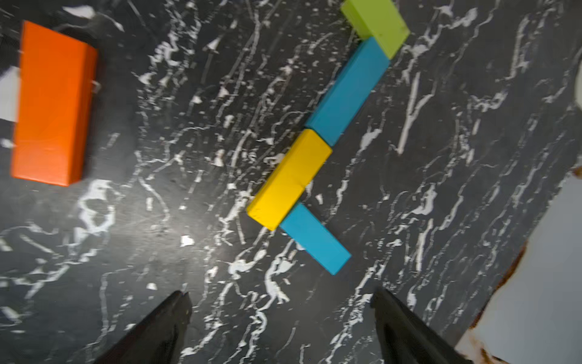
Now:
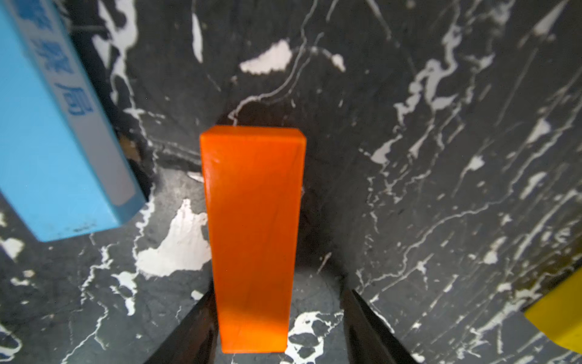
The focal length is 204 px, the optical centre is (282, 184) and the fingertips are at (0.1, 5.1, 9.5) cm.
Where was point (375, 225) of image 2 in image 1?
[144, 120]
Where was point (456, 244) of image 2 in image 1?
[196, 147]
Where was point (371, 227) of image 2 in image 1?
[141, 121]
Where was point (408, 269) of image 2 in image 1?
[170, 158]
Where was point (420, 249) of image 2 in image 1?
[175, 145]
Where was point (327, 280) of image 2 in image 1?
[115, 155]
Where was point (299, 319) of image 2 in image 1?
[93, 184]
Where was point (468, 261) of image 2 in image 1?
[205, 161]
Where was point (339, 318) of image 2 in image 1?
[126, 191]
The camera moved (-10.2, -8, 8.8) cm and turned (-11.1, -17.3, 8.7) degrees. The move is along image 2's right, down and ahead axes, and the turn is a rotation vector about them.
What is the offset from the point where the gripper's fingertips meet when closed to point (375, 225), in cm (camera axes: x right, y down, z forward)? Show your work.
Match in image 1: (144, 120)
Lens distortion: small
With the camera's turn undone = (144, 120) rotated by (11.1, 17.3, -8.7) degrees = (205, 103)
Parallax in x = 205 − 375 = -170 px
Pixels from centre = 205 − 282 = -77 px
Depth = (focal length × move right − pixels from centre × move ahead) ÷ parallax = (204 × (-10.2) − (-77) × 8.8) ÷ (-170) = (-2080.8 − (-677.6)) ÷ (-170) = -1403.2 ÷ (-170) = 8.3 cm
Right of the camera ≈ 3.8 cm
Down from the camera ≈ 1.5 cm
Offset = (right, down, depth) − fingertips = (3.8, 1.5, 8.3) − (0.1, 5.1, 9.5) = (3.7, -3.6, -1.2) cm
Between the fingers? no
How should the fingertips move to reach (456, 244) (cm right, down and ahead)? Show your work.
Match in image 1: (196, 147)
Lens distortion: small
With the camera's turn undone = (196, 147) rotated by (11.1, 17.3, -8.7) degrees = (252, 118)
Parallax in x = 252 − 456 = -204 px
Pixels from centre = 252 − 282 = -30 px
Depth = (focal length × move right − pixels from centre × move ahead) ÷ parallax = (204 × (-10.2) − (-30) × 8.8) ÷ (-204) = (-2080.8 − (-264)) ÷ (-204) = -1816.8 ÷ (-204) = 8.9 cm
Right of the camera ≈ 7.6 cm
Down from the camera ≈ 2.4 cm
Offset = (right, down, depth) − fingertips = (7.6, 2.4, 8.9) − (0.1, 5.1, 9.5) = (7.5, -2.7, -0.6) cm
Between the fingers? no
